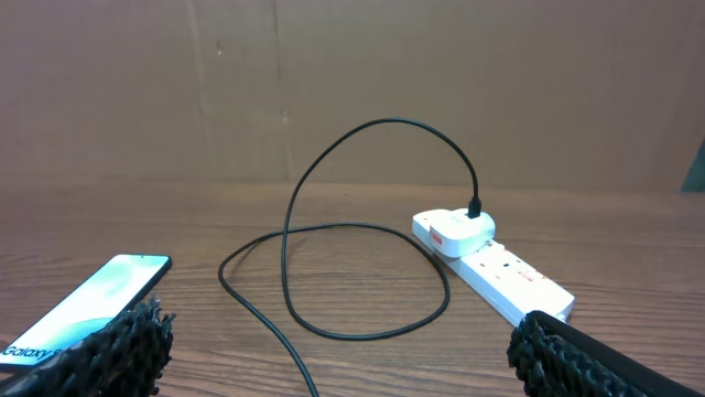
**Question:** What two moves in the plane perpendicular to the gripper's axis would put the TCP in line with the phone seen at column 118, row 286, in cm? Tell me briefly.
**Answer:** It's 25 centimetres to the left and 17 centimetres down.

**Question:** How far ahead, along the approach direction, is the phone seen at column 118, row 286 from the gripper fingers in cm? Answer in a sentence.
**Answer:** The remaining forward travel before the fingers are even with the phone seen at column 118, row 286 is 23 centimetres.

